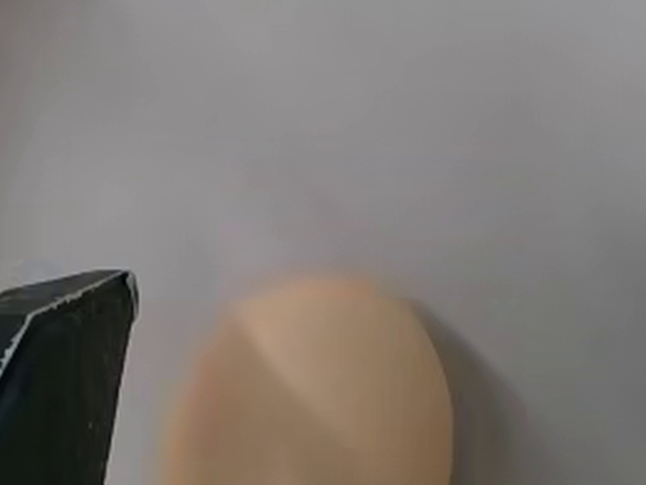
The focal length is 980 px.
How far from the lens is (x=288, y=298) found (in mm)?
125

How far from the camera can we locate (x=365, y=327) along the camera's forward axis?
0.122 m

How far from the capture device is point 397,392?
0.394ft

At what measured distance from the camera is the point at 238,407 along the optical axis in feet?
0.393

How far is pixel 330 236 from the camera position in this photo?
0.149 m

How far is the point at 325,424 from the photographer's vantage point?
117 mm

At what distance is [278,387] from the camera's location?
0.118 meters

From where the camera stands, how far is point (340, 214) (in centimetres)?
15.1

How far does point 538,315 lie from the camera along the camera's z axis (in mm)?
141
